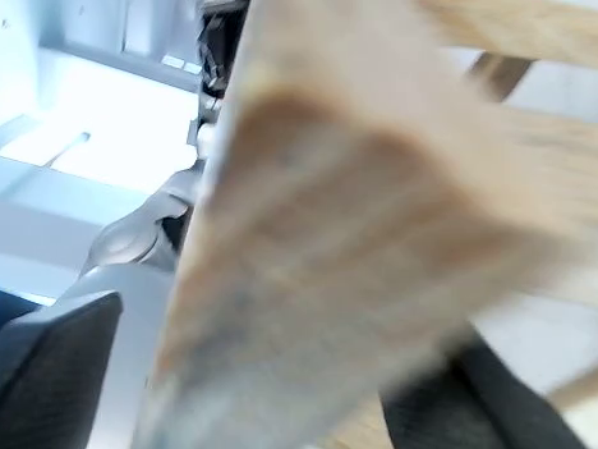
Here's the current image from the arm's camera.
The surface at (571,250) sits 0.067 m from the camera.
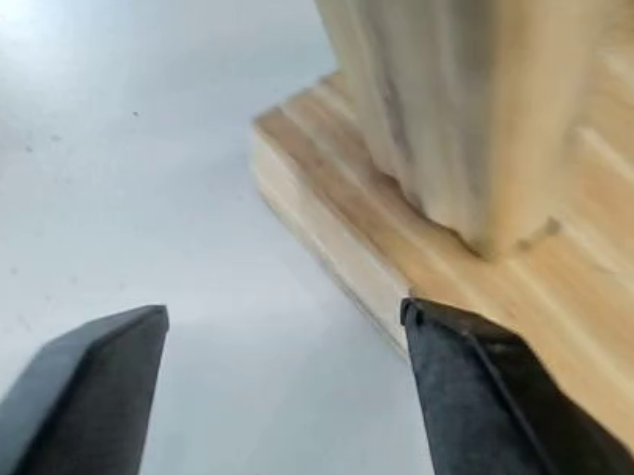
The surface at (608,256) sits 0.124 m from the camera.
